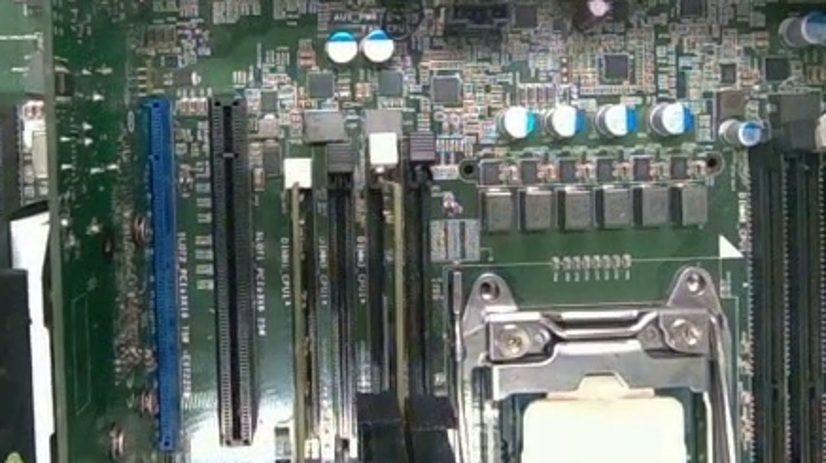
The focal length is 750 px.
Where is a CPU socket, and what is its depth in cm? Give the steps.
Location: (605, 435)
Edge pixels: (464, 406), (734, 396)
Size in pixels = √((734 - 464)² + (406 - 396)²) = 270 px
Physical size ≈ 7.2 cm
Distance from the camera = focal length · physical size / size in pixels = 750 · 7.2 / 270 = 20.0 cm
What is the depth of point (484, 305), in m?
0.200
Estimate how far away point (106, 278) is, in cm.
15.2
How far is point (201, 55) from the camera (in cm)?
19.9
